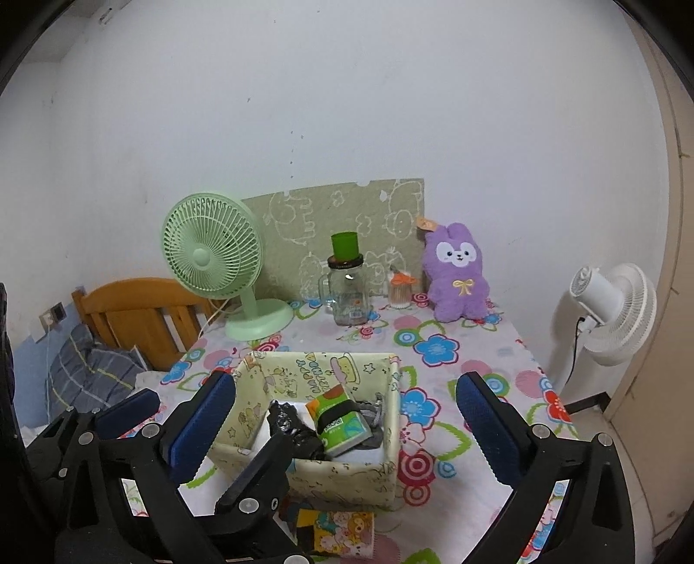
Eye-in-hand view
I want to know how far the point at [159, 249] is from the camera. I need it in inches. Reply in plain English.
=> The point at [159, 249] is at a depth of 26.8 inches.
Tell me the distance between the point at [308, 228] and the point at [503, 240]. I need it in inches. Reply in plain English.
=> The point at [503, 240] lies at a distance from the point at [308, 228] of about 19.4 inches.
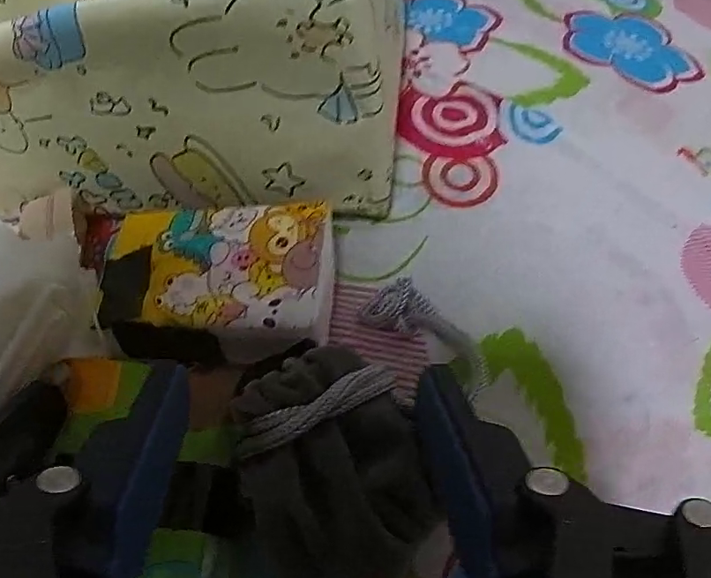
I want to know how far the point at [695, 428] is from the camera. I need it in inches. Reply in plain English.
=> The point at [695, 428] is at a depth of 5.4 inches.
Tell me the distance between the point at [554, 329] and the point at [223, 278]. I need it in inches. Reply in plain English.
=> The point at [223, 278] lies at a distance from the point at [554, 329] of about 4.0 inches.
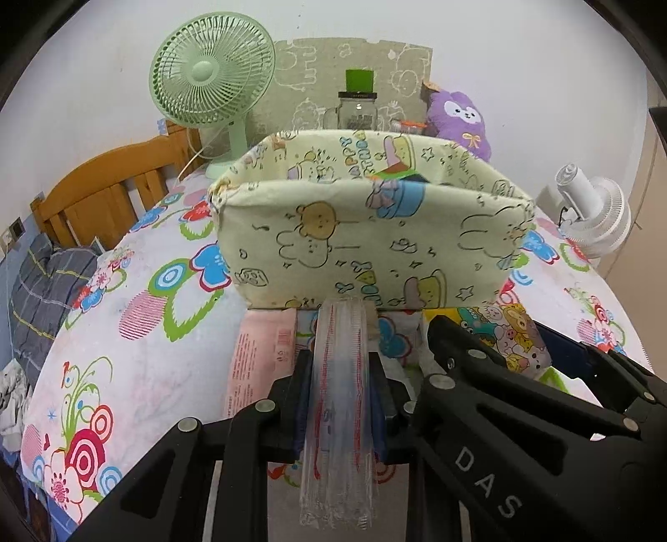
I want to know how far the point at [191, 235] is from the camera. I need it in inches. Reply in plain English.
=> The point at [191, 235] is at a depth of 10.7 inches.
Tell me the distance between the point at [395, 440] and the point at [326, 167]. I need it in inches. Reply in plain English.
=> The point at [326, 167] lies at a distance from the point at [395, 440] of about 9.8 inches.
